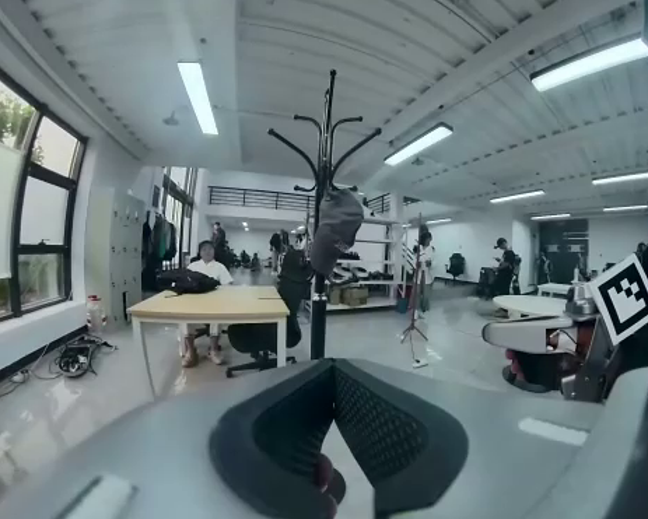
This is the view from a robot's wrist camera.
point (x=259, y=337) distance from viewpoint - 148 centimetres.
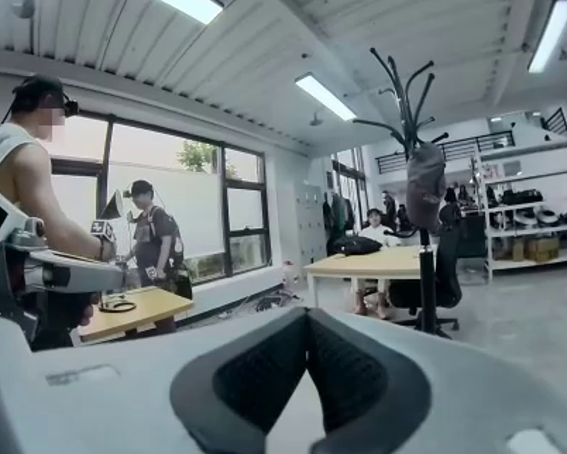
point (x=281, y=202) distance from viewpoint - 371 centimetres.
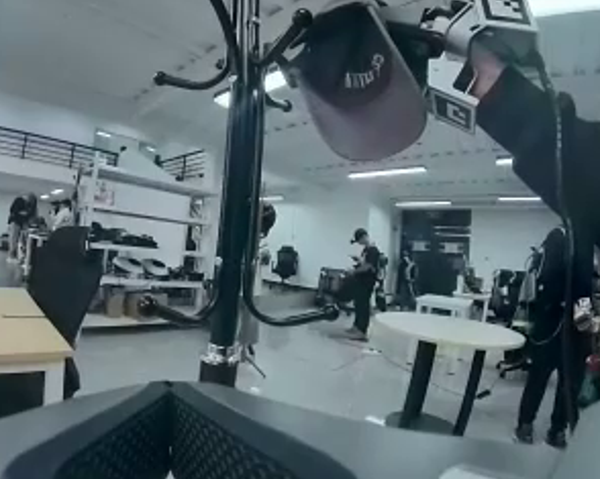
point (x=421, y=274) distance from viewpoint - 662 centimetres.
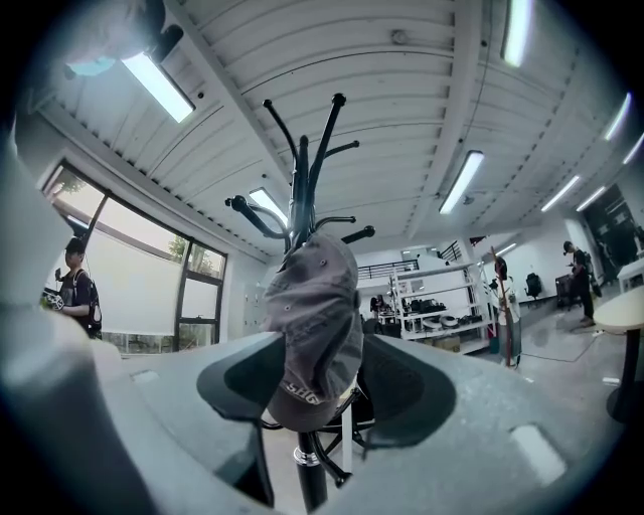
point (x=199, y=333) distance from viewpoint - 222 centimetres.
